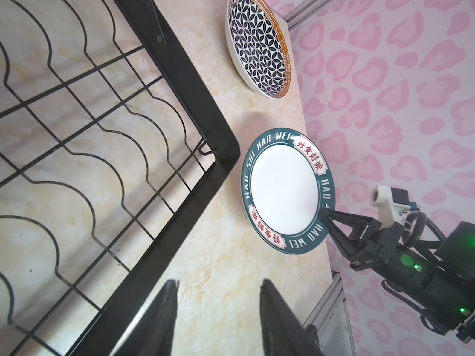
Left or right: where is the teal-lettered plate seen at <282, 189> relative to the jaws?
right

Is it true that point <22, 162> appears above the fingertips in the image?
yes

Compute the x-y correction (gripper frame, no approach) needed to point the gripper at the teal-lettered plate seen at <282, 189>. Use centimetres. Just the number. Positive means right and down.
[11.1, 8.8]

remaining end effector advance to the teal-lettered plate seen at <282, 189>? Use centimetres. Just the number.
23.8

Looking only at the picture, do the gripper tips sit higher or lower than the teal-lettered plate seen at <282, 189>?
lower

